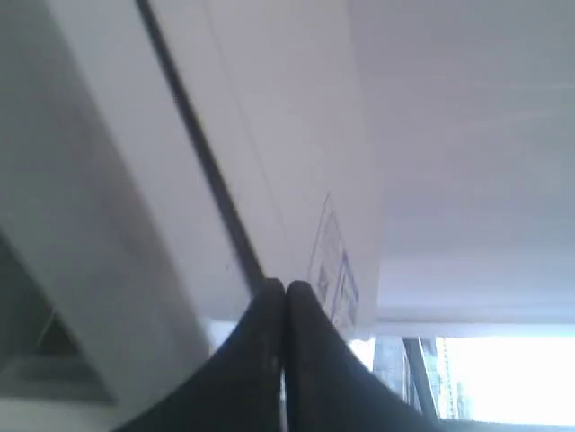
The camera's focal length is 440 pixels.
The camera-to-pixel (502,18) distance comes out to 47 cm.
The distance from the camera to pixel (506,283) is 71 cm.
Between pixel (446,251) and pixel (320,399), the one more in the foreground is pixel (320,399).
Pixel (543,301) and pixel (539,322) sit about 6 cm from each other.
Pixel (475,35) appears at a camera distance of 49 cm.
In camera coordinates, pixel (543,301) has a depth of 72 cm.
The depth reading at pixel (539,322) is 75 cm.
